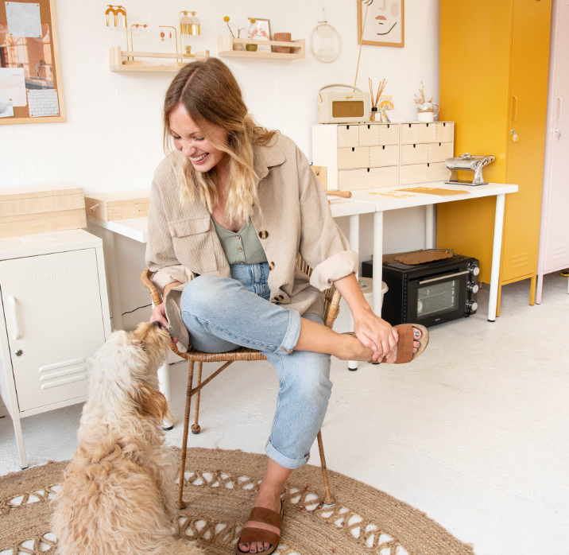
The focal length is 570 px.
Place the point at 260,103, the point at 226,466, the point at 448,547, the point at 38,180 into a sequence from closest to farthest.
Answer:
the point at 448,547 → the point at 226,466 → the point at 38,180 → the point at 260,103

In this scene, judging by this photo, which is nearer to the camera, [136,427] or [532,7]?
[136,427]

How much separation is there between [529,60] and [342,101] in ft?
3.58

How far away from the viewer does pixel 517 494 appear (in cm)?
166

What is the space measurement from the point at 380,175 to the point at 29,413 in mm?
2089

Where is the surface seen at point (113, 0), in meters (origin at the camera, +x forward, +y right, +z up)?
(2.34, -0.71, 1.14)

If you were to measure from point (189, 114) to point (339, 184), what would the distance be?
158 centimetres

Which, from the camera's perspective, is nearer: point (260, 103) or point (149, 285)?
point (149, 285)

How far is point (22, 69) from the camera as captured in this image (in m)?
2.19

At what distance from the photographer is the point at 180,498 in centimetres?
162

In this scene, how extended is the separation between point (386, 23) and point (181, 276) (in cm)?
230

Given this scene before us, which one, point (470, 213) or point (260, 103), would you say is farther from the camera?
point (470, 213)

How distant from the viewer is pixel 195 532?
1.53 m

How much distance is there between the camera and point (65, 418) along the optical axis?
7.20 ft

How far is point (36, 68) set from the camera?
222cm

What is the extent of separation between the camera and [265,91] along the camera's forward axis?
9.34 ft

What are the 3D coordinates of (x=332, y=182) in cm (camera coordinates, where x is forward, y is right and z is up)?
(292, 25, 49)

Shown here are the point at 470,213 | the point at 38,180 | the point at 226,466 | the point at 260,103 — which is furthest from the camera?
the point at 470,213

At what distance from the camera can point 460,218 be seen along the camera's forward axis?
3.45m

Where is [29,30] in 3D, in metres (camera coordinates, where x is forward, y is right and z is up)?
(2.17, -0.97, 0.94)

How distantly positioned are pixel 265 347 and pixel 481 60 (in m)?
2.47

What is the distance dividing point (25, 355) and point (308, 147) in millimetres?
1826

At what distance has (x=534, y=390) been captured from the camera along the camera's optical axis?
2.32m
